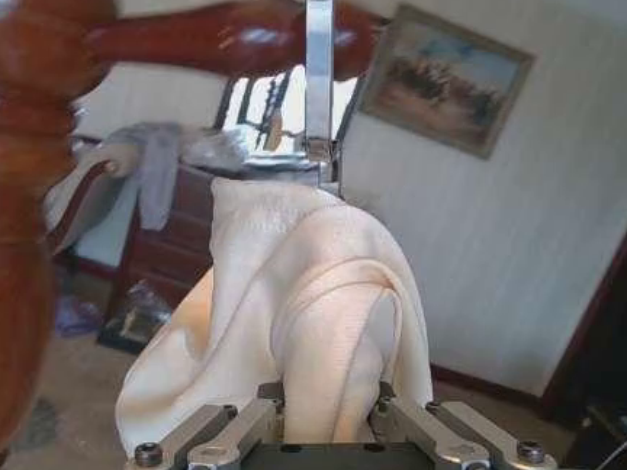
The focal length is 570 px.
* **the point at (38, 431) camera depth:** 1.96 metres.
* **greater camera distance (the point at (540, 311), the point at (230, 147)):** The point at (540, 311).
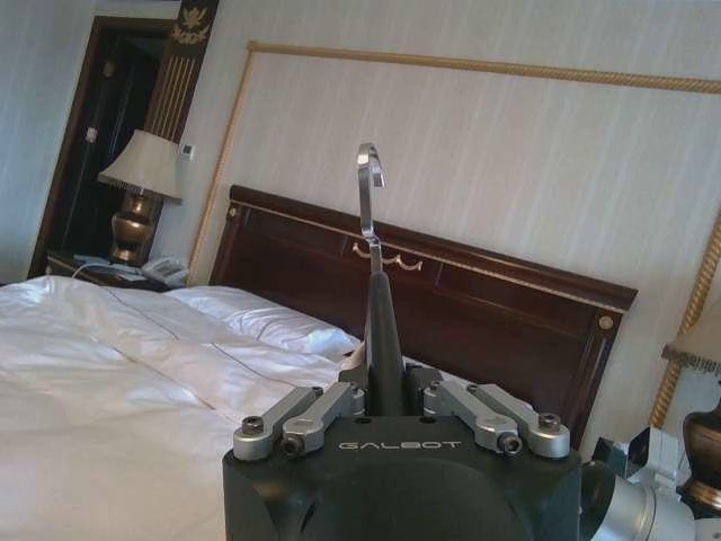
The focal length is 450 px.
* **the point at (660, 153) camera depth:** 1.66 metres.
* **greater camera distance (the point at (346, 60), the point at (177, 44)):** The point at (177, 44).
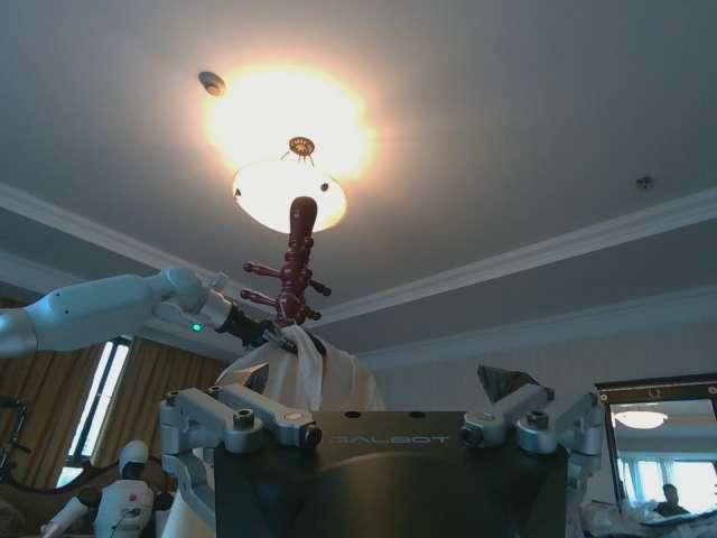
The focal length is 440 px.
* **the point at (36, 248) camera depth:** 3.65 metres.
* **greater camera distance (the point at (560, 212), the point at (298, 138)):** The point at (560, 212).
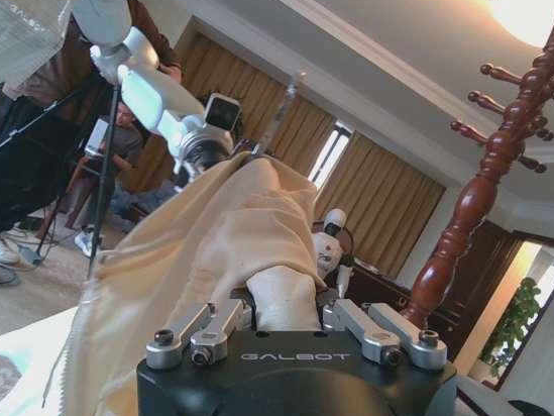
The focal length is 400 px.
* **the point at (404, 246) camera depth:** 5.64 metres.
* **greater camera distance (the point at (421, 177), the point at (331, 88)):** The point at (421, 177).
